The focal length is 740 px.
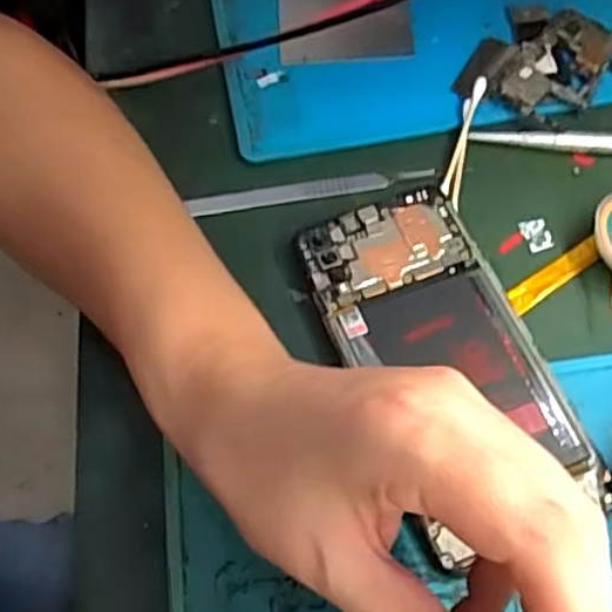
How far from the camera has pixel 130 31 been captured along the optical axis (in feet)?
1.349

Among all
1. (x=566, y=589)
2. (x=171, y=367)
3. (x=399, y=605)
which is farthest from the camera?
(x=171, y=367)

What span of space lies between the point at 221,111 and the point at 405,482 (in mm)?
248

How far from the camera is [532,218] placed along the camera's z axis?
0.331m

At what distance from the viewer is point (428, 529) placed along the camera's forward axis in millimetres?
256

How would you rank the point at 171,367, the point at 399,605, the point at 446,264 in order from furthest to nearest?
the point at 446,264 > the point at 171,367 > the point at 399,605

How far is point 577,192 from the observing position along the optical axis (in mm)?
340

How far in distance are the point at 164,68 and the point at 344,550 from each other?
0.260 m

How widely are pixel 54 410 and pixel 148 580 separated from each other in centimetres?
100.0

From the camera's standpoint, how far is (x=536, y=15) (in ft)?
1.284

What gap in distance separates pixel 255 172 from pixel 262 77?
5.6 centimetres

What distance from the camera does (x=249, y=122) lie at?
0.365 m

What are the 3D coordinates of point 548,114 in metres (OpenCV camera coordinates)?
(0.115, -0.089, 0.358)

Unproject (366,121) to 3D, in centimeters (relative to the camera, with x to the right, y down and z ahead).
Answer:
(2.9, -8.6, 36.3)

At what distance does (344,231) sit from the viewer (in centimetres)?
32.3

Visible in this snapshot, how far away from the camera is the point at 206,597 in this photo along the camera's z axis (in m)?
0.255

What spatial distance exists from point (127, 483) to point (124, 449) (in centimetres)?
1.4

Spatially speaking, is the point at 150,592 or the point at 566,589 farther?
the point at 150,592

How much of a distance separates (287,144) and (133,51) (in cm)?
10.9

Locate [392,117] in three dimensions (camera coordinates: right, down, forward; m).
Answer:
(0.041, -0.088, 0.363)

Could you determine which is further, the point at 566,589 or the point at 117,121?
the point at 117,121

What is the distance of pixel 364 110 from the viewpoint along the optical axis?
0.366m

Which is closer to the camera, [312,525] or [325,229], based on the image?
[312,525]
